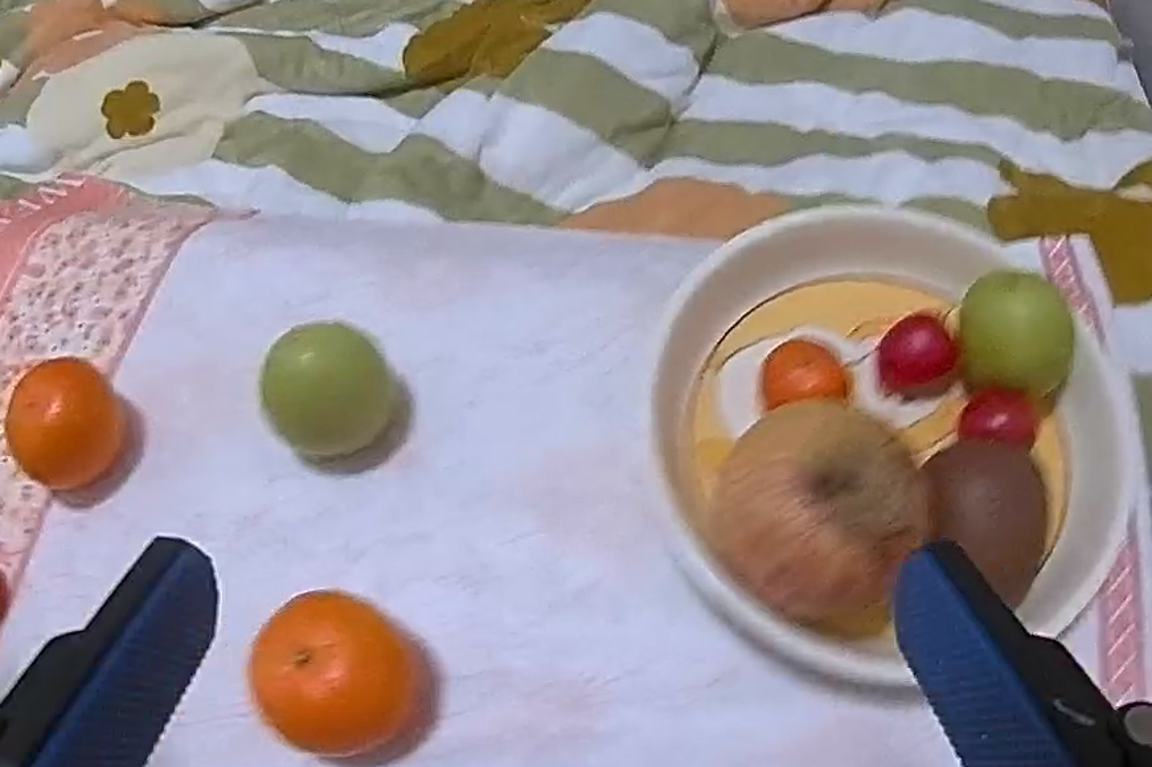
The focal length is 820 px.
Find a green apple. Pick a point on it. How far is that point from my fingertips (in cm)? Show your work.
Where the fingertips would meet: at (554, 546), depth: about 12.9 cm
Green apple: at (328, 389), depth: about 29.5 cm
Ahead = object depth - fingertip depth = 29.5 - 12.9 = 16.6 cm
Right of the fingertips: about -8.2 cm
Down from the fingertips: about -1.1 cm
Total distance = sqrt(ahead^2 + right^2 + down^2) = sqrt(16.6^2 + (-8.2)^2 + (-1.1)^2) = 18.5 cm
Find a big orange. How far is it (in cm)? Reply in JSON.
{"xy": [335, 676], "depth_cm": 23.1}
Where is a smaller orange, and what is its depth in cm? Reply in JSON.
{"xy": [798, 370], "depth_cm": 29.1}
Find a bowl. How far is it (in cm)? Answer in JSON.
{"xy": [923, 251], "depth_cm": 33.1}
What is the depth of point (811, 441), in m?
0.24
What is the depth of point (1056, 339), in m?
0.27
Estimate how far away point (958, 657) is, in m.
0.09
